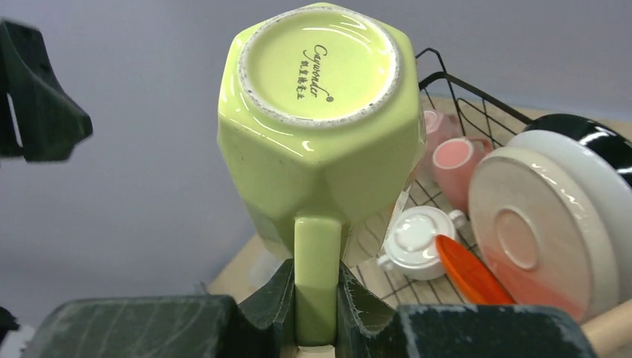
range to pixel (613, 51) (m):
0.441
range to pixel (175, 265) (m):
0.782
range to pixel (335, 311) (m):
0.101
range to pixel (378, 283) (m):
0.543
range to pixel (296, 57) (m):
0.098
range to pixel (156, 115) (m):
0.655
